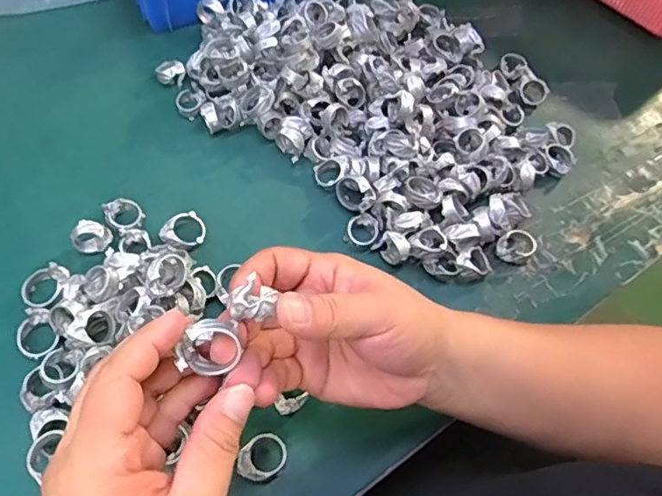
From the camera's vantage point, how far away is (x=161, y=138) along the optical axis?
0.437m

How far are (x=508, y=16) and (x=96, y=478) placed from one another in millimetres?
557

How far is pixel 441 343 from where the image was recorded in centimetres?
28.2

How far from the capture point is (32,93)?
1.454 ft

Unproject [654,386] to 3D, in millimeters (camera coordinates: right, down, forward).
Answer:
(176, 75, 310)

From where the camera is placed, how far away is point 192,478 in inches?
8.33

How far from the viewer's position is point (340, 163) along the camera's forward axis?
1.405 ft

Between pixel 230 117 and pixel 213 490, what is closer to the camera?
pixel 213 490

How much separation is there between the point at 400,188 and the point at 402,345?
0.600ft

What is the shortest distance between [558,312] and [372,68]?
0.240 metres

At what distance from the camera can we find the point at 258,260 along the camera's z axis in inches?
10.65

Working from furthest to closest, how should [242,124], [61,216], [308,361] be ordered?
[242,124] > [61,216] > [308,361]

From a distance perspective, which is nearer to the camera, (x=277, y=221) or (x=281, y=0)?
(x=277, y=221)

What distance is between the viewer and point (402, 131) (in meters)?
0.440

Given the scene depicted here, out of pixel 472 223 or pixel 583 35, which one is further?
pixel 583 35

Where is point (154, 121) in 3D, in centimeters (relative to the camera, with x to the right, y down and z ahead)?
(-15.1, -10.9, 44.3)

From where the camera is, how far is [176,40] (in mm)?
486

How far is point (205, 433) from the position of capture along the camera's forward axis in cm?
22.0

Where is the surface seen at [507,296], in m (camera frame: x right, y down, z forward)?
(0.129, 0.035, 0.409)

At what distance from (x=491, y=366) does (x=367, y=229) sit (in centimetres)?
15.5

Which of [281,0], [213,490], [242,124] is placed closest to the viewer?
[213,490]

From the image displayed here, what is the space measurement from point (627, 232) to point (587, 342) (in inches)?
6.38

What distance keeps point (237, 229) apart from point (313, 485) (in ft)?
0.607
